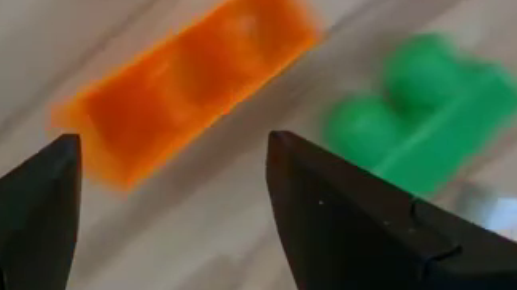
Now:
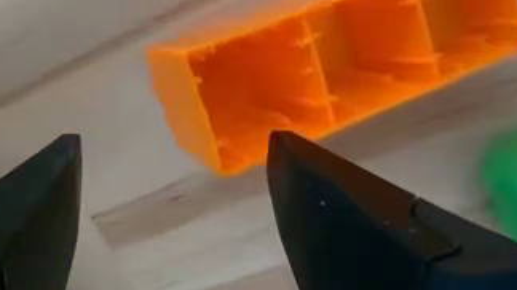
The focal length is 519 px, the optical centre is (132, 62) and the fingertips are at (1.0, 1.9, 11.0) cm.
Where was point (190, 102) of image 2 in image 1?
[91, 136]
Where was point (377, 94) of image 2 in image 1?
[225, 97]
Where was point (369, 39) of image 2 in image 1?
[209, 58]
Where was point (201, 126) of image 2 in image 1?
[103, 153]
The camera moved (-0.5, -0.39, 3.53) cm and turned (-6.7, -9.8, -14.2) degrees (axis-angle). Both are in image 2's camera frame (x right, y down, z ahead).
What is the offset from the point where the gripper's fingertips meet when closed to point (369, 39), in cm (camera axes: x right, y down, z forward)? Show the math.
Same point in image 1: (209, 58)
Lens distortion: small
With the camera's turn undone = (209, 58) rotated by (6.7, 9.8, 14.2) degrees = (309, 27)
Disparity in x = 309 - 369 = -60 px
Pixels from centre = 309 - 132 = 177 px
Depth = (focal length * move right - pixels from centre * move ahead) / disparity = (519 * (-0.5) - 177 * 3.53) / (-60) = (-259.5 - 624.81) / (-60) = -884.31 / (-60) = 14.7 cm
Right of the camera = (x - centre x) * depth / focal length = (369 - 132) * 14.7 / 519 = 6.7 cm
Down from the camera = (y - centre y) * depth / focal length = (39 - 62) * 14.7 / 519 = -0.7 cm
Offset = (right, down, depth) - fingertips = (6.7, -0.7, 14.7) - (1.0, 1.9, 11.0) = (5.7, -2.6, 3.7) cm
Would the fingertips close on that exact spot? no
